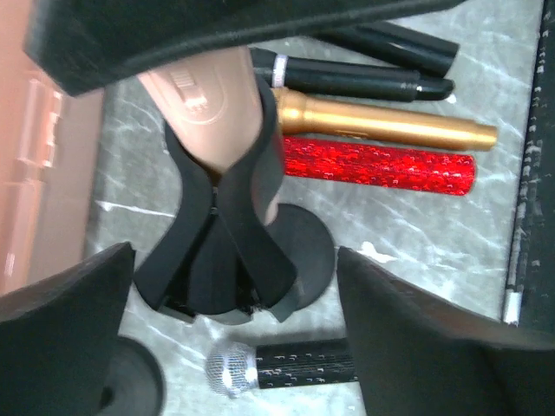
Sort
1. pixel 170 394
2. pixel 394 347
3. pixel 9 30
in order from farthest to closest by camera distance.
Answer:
pixel 170 394 > pixel 9 30 > pixel 394 347

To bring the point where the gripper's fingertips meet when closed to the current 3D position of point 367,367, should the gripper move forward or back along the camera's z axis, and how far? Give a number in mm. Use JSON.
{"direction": "back", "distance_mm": 36}

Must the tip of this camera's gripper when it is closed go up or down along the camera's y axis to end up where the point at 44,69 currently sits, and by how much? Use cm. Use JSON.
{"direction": "up", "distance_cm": 4.4}

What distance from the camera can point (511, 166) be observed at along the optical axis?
0.384 metres

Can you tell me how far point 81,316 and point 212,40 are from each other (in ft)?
0.264

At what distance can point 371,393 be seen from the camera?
0.108 metres

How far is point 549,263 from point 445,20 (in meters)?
0.265

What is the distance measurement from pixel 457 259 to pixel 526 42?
0.234 m

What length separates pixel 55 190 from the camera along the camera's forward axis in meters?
0.330

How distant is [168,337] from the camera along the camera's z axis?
38.7 centimetres

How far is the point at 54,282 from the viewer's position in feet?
0.317

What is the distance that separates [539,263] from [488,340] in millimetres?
373

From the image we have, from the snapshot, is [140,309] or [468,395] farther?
[140,309]

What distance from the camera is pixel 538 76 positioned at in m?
0.392

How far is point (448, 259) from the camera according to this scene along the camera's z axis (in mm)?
377

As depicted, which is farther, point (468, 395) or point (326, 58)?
point (326, 58)

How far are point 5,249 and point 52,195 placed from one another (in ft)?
0.207

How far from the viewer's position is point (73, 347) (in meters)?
0.095

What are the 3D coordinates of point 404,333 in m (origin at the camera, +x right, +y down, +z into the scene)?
(0.028, 0.028, 0.086)

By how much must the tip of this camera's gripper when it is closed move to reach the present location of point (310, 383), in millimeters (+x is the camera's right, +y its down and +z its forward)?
(47, 141, 192)

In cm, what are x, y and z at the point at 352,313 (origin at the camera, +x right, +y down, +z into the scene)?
(2.5, 3.5, 12.7)

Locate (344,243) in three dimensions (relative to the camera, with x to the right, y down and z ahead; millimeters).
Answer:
(67, 36, 386)

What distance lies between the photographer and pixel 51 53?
0.062 meters

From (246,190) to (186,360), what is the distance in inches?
12.25

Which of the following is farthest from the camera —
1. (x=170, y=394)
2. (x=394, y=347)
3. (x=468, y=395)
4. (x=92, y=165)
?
(x=92, y=165)

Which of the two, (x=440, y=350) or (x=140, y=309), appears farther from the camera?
(x=140, y=309)

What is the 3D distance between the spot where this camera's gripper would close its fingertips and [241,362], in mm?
224
